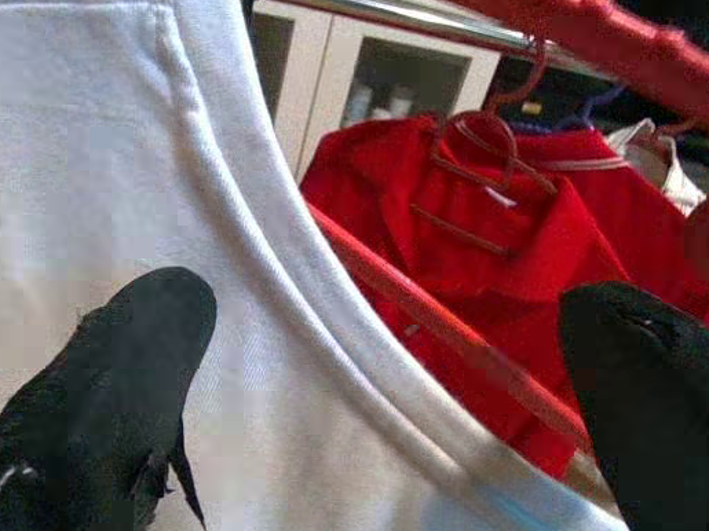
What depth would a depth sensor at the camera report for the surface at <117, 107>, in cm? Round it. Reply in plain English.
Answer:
About 12 cm from the camera.
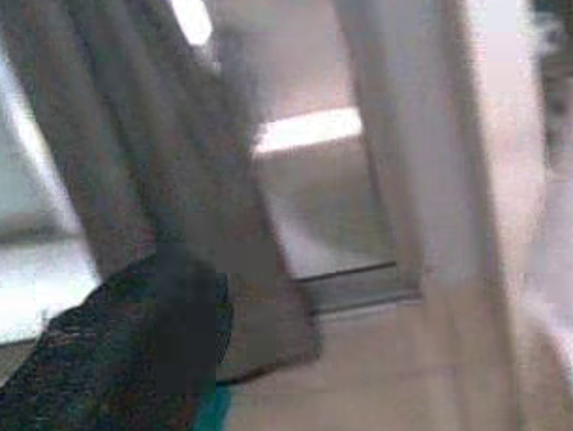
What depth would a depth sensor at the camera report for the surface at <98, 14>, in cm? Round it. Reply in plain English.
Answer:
About 97 cm from the camera.
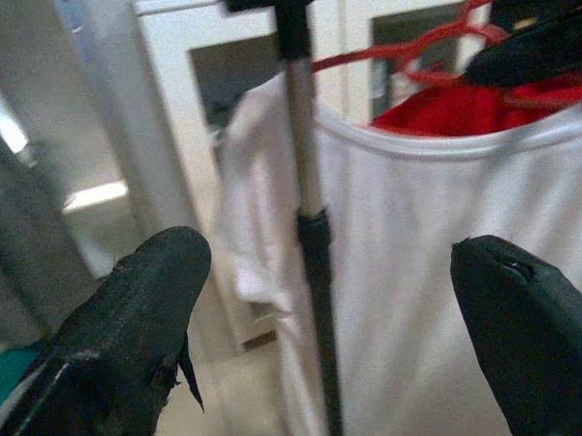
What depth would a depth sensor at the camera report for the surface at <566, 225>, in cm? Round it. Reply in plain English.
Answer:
About 30 cm from the camera.
